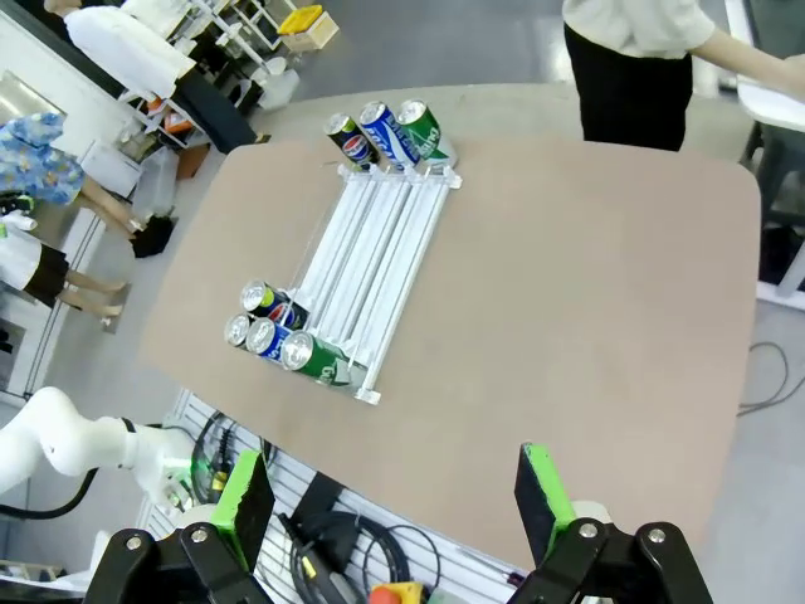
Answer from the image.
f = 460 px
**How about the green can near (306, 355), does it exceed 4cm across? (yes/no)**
yes

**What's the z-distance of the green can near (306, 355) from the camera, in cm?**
It's 55.0cm away.

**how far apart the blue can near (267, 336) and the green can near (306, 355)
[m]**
Approximately 0.078m.

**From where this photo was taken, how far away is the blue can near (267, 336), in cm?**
The blue can near (267, 336) sits about 59.2cm away.

